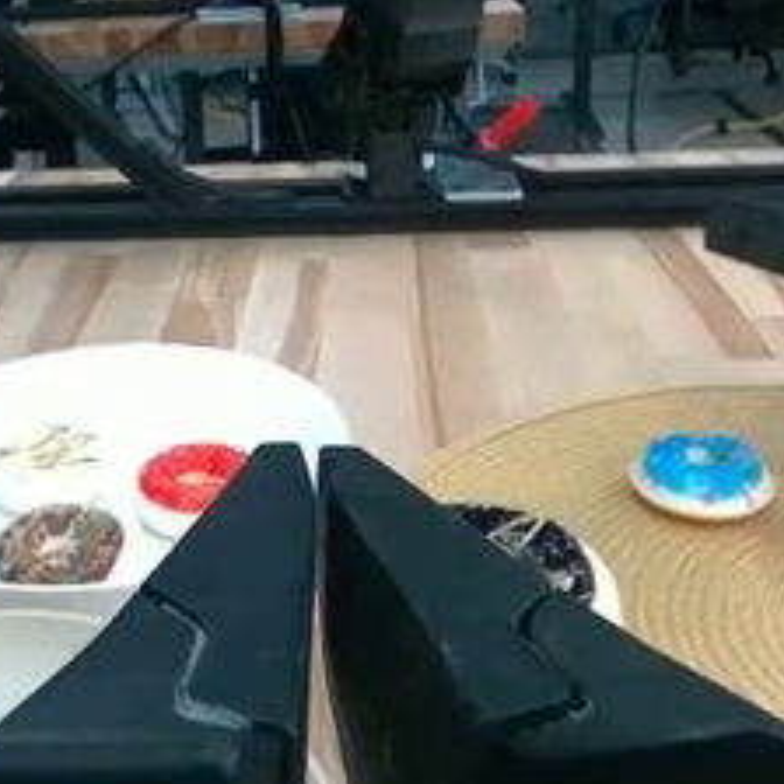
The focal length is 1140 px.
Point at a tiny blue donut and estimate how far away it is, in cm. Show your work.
Location: (698, 474)
Edges: (635, 476), (768, 476)
Size in the image = 768 - 635 = 133 px
Physical size ≈ 4.7 cm
Depth = focal length × physical size / size in the image = 1140 × 4.7 / 133 = 40.3 cm
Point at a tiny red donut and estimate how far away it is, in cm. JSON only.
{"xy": [194, 470], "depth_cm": 43.6}
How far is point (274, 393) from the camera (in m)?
0.492
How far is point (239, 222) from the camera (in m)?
0.781
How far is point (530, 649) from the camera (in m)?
0.067
